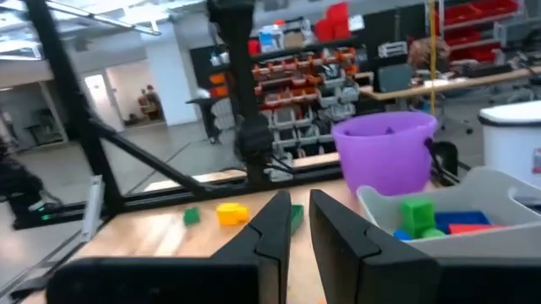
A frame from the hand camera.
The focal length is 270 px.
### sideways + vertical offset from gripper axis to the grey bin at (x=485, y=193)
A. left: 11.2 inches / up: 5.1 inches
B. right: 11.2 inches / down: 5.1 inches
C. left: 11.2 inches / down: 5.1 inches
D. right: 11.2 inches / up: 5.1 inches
B. right: 11.2 inches / down: 5.1 inches

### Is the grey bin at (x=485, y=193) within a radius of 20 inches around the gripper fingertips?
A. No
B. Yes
B. Yes

